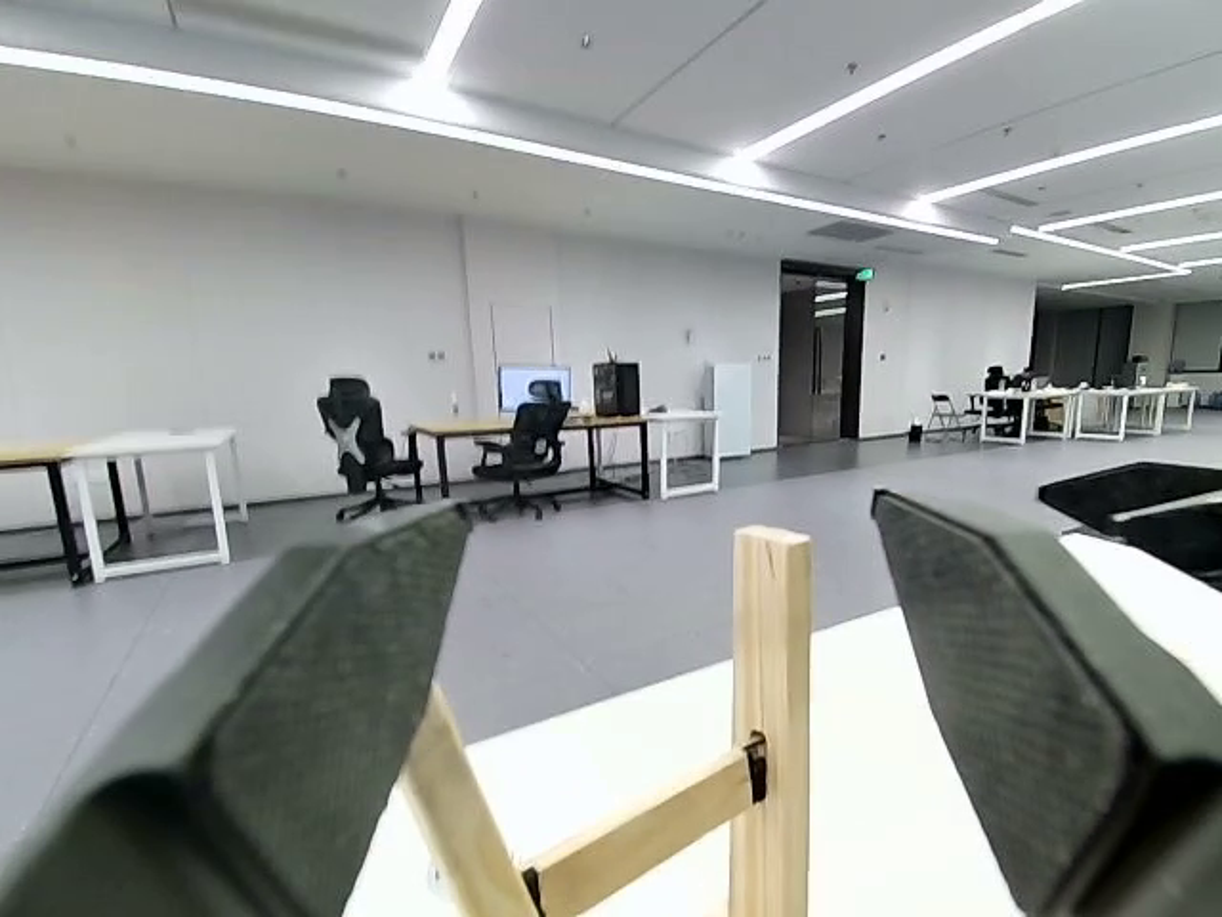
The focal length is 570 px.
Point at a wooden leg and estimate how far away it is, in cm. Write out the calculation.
Location: (770, 839)
Edges: (733, 722), (807, 722)
Span in the image = 807 − 733 = 74 px
Physical span ≈ 3.0 cm
Depth = focal length × physical span / span in the image = 570 × 3.0 / 74 = 23.1 cm
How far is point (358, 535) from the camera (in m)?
0.063
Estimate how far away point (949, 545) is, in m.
0.075
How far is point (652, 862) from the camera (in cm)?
20.4
